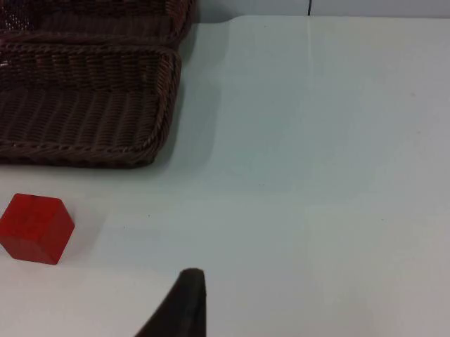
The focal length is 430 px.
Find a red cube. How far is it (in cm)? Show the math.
Position in the image: (35, 228)
Opposite edges: (32, 261), (40, 196)
Size in the image = √((40 - 32)² + (261 - 196)²) = 65 px
Real size ≈ 6.6 cm
Distance from the camera = focal length × real size / size in the image = 430 × 6.6 / 65 = 43.7 cm
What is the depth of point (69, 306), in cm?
40.5
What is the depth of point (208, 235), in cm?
44.9
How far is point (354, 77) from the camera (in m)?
0.609
